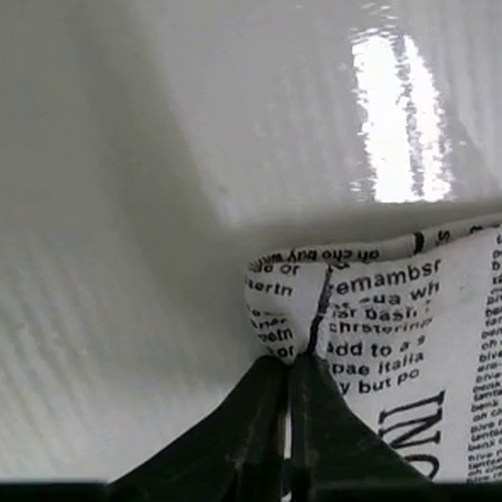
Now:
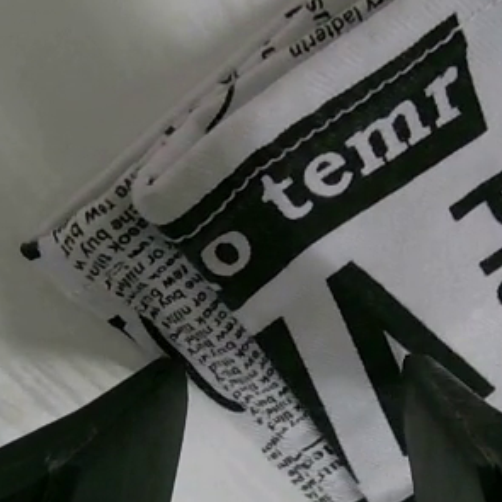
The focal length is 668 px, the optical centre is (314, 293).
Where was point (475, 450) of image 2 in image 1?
on the gripper
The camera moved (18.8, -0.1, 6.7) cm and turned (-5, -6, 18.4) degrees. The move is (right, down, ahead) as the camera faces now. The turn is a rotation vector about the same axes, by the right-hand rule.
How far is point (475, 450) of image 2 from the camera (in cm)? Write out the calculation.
Match in image 1: it moves with the camera, so can't triangulate
Depth ≈ 8.8 cm
